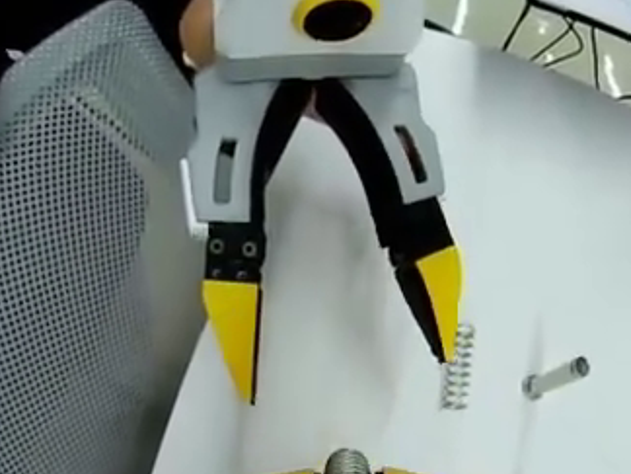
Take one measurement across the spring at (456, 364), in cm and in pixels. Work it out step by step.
Physical size ≈ 5.3 cm
Edges: (453, 409), (460, 323)
Size in pixels = √((460 - 453)² + (409 - 323)²) = 86 px
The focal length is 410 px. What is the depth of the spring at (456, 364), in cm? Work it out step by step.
Depth = focal length × physical size / size in pixels = 410 × 5.3 / 86 = 25.3 cm
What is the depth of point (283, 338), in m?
0.25
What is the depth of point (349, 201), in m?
0.29
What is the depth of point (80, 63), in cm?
15.5
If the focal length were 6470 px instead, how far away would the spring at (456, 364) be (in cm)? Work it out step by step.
Depth = focal length × physical size / size in pixels = 6470 × 5.3 / 86 = 398.7 cm
